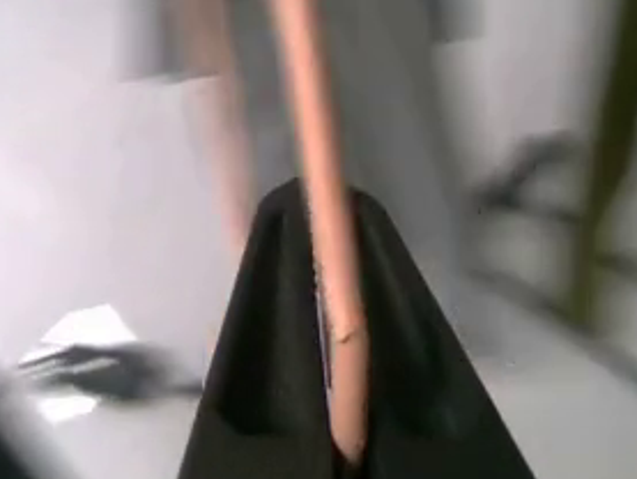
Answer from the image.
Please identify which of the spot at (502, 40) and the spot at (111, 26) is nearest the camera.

the spot at (502, 40)

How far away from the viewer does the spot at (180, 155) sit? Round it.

roughly 5 feet

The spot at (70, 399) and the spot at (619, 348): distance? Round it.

roughly 3 feet

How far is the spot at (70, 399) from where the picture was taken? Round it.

roughly 4 feet

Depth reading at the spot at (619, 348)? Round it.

roughly 4 feet

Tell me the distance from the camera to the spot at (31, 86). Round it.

roughly 6 feet

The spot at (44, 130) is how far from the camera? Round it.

roughly 6 feet

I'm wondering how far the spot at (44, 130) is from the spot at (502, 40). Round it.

roughly 3 feet

